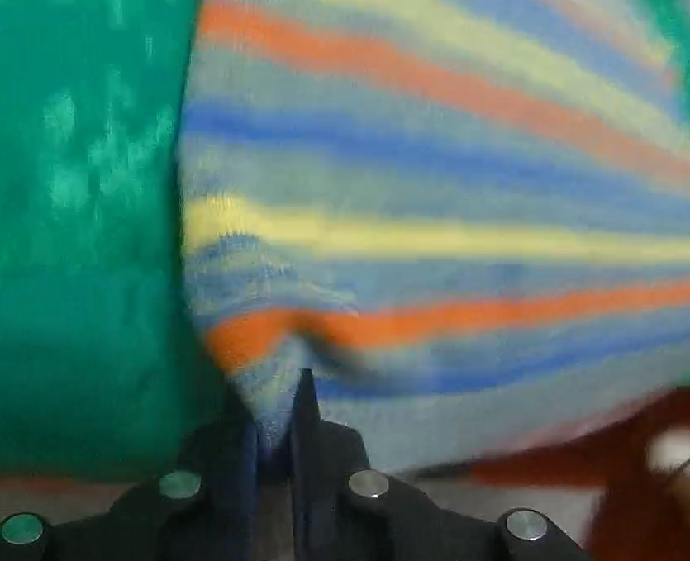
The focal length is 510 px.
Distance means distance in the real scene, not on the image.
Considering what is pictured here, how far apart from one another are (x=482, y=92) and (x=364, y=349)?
8.7 centimetres

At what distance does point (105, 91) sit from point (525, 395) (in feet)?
0.432

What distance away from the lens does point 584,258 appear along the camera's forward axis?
0.505ft

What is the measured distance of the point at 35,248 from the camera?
87 mm

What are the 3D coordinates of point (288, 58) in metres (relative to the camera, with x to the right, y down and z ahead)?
(-0.012, -0.051, 0.110)

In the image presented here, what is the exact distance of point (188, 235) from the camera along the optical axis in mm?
94

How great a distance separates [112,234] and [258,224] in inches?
1.18

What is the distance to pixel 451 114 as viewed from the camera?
0.440 feet

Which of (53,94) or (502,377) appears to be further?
(502,377)

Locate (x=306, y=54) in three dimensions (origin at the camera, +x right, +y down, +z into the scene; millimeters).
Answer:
(-8, -53, 113)

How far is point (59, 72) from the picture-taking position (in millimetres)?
87

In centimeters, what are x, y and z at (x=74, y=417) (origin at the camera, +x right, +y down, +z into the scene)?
(-5.4, 2.9, 9.2)

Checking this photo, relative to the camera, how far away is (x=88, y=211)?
9.2 centimetres

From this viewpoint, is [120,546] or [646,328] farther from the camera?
[646,328]

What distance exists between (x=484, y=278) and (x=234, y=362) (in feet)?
0.228

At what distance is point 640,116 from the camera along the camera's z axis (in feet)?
0.673

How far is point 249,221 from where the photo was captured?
0.325 ft

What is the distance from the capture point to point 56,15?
8.7 cm

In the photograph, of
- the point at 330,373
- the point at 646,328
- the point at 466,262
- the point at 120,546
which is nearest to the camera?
the point at 120,546

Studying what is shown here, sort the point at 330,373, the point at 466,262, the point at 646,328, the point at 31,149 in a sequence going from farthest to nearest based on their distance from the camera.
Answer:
the point at 646,328, the point at 466,262, the point at 330,373, the point at 31,149

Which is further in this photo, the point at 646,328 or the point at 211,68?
the point at 646,328
